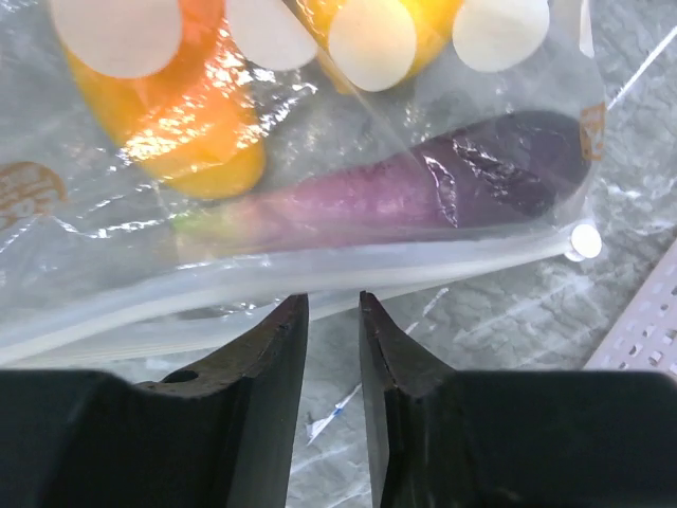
> Where should a text box go to avoid covering the purple eggplant at (501, 169), left or right?
Left
> A speaker who always confuses left and right asks for 'the right one' of the orange tag at (32, 187) and the purple eggplant at (501, 169) in this picture. Which do they actually want, the orange tag at (32, 187) or the purple eggplant at (501, 169)?
The orange tag
> Which side edge, left or right, would the bag at (224, 158) leave the frame through if it took the longest horizontal path out?
Right
